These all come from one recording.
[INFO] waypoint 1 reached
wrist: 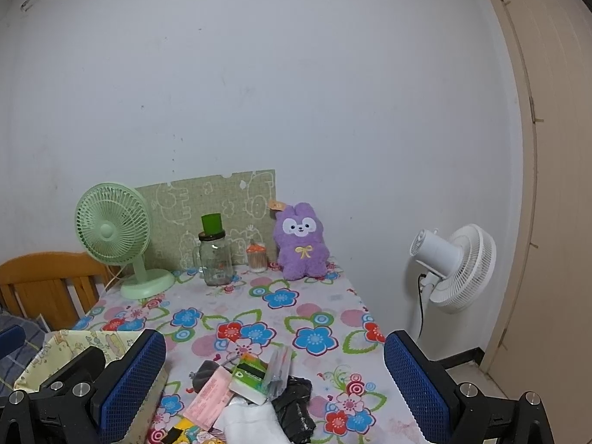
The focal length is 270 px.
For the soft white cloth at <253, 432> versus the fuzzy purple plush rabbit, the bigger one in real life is the fuzzy purple plush rabbit.
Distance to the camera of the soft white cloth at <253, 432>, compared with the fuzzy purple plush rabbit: closer.
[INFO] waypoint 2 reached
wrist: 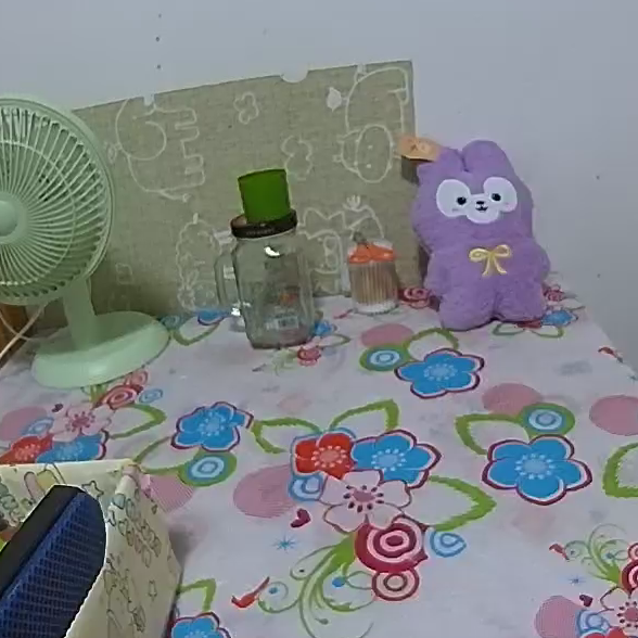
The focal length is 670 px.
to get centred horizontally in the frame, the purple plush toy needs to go left.
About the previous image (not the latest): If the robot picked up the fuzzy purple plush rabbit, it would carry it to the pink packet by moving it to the left in the frame.
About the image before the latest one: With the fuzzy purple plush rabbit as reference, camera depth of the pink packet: closer.
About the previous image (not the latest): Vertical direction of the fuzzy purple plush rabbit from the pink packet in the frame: up
